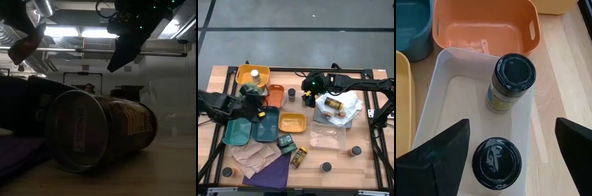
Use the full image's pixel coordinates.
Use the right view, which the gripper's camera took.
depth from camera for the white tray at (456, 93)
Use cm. 27.8
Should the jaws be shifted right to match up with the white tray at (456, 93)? Nope.
